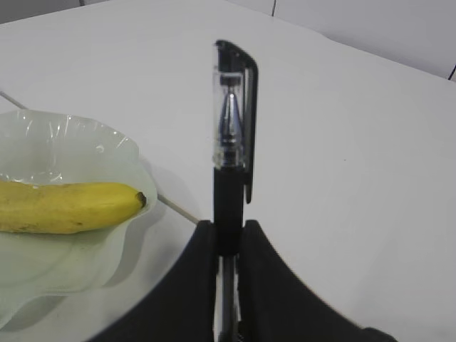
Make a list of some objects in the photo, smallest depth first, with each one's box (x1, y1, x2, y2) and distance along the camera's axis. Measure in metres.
1. yellow banana: [0, 181, 146, 234]; 0.270 m
2. pale green bowl: [0, 110, 157, 328]; 0.340 m

